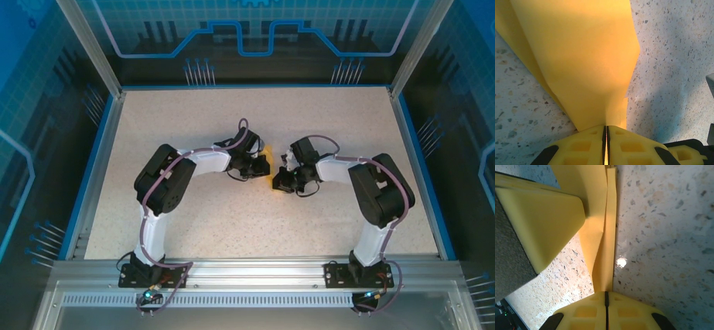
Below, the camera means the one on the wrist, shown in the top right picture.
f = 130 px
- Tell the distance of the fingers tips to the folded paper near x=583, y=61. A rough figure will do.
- My estimate: 51 mm.
